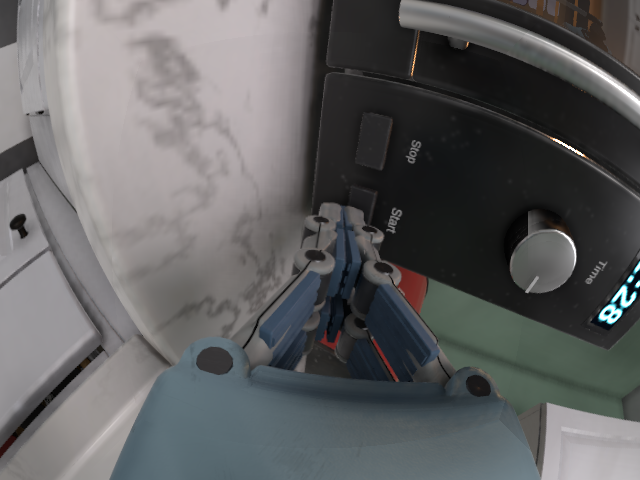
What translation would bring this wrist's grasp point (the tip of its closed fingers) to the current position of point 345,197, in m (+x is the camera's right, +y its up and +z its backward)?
(0.008, 0.035, -0.014)

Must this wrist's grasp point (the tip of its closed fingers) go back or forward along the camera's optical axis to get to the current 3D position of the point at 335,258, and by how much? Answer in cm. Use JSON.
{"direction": "back", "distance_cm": 4.9}

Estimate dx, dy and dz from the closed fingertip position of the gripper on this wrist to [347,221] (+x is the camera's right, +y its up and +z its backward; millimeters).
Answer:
(6, 18, 16)

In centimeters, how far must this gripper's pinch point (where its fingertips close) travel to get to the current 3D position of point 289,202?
5.5

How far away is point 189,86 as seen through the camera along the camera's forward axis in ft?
0.250

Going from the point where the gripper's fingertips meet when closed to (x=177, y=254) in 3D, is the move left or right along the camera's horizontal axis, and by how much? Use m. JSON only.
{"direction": "left", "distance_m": 0.070}

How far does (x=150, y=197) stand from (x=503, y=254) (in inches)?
6.94

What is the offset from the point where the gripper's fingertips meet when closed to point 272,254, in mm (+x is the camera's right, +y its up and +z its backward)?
(-42, -2, -38)

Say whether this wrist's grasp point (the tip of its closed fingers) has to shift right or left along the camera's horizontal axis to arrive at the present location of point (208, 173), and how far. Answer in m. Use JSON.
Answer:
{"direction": "left", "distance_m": 0.056}

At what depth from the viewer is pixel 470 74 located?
93 millimetres

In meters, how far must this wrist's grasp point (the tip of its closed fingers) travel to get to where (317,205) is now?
0.043

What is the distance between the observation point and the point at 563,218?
0.100 metres

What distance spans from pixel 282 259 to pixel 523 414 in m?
0.661

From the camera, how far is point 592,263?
0.098m

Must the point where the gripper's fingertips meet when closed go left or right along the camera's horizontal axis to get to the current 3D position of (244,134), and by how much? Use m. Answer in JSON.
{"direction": "left", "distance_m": 0.044}

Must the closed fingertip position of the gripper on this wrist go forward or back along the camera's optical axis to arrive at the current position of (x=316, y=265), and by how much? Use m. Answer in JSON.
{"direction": "back", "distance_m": 0.060}

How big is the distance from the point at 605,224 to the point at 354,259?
0.146 meters

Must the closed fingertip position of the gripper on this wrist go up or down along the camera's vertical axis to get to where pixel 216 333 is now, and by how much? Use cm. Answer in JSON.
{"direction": "down", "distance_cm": 5.1}

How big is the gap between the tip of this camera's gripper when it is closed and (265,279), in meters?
0.067

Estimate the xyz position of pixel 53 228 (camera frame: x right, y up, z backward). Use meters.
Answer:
(-0.379, 0.016, -0.240)
